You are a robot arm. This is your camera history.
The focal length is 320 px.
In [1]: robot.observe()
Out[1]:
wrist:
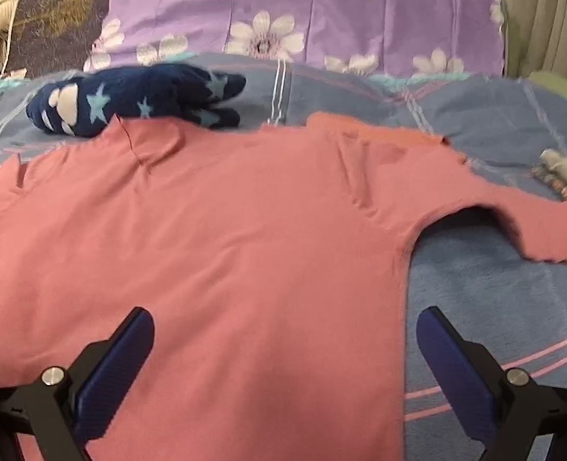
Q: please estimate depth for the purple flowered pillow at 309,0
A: approx. 81.7cm
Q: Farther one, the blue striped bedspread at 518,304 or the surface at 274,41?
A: the surface at 274,41
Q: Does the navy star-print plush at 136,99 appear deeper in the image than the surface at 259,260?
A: yes
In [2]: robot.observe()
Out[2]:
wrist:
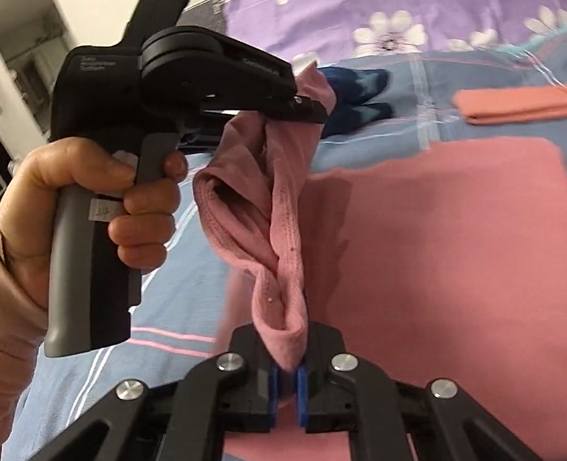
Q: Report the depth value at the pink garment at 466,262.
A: approx. 18.7cm
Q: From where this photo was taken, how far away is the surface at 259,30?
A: approx. 100.0cm
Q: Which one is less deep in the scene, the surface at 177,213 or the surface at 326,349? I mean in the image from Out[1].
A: the surface at 326,349
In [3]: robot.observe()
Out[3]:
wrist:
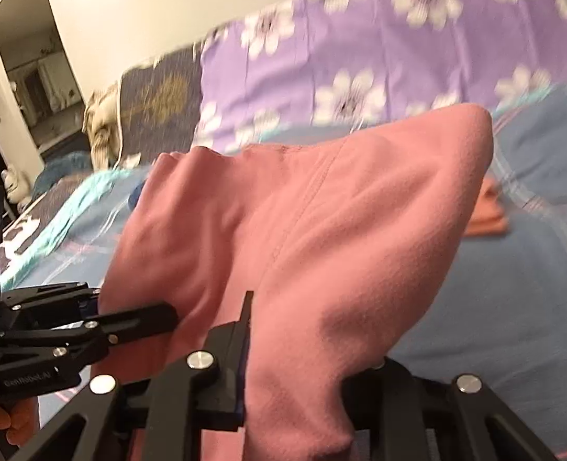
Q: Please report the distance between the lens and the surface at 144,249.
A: approx. 16.3cm
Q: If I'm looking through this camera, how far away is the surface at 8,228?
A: approx. 84.6cm
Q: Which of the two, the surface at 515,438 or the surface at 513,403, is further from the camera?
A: the surface at 513,403
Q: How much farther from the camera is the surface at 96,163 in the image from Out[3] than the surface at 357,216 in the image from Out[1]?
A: 104.6cm
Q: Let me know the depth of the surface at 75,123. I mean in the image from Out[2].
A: approx. 11.8cm
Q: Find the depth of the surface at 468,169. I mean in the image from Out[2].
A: approx. 24.4cm
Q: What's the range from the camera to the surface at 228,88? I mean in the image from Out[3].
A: approx. 111.6cm
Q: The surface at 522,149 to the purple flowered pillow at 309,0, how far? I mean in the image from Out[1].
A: approx. 76.1cm
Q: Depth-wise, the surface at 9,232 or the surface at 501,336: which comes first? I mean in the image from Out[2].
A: the surface at 9,232
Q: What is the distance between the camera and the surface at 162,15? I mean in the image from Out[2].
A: approx. 13.8cm
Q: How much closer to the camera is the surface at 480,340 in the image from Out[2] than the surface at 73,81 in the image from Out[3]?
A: 288.8cm
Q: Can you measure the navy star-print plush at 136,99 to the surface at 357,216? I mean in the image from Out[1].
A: approx. 28.0cm
